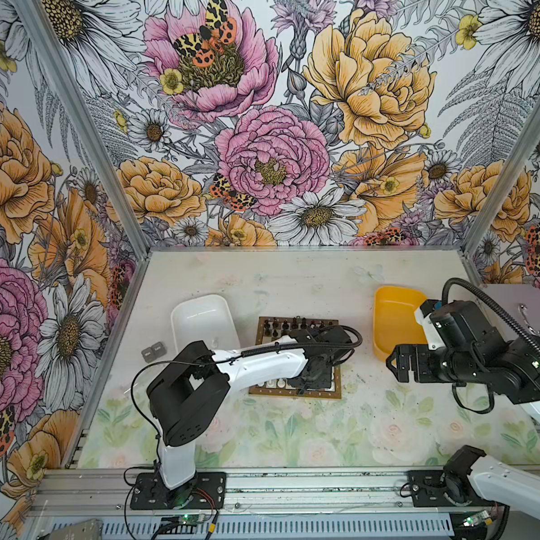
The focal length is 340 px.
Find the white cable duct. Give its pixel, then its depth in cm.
(417, 528), 71.3 cm
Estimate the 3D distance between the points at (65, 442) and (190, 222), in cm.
73.4
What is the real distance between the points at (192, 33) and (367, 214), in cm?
71.7
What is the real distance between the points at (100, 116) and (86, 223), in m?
0.292
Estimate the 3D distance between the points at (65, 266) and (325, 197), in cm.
76.5
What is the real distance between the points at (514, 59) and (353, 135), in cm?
41.2
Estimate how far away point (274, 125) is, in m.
0.951
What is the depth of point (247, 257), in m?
1.247
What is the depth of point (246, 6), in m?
0.758
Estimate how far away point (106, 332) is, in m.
1.051
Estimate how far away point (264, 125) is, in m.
0.951
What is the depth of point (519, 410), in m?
0.448
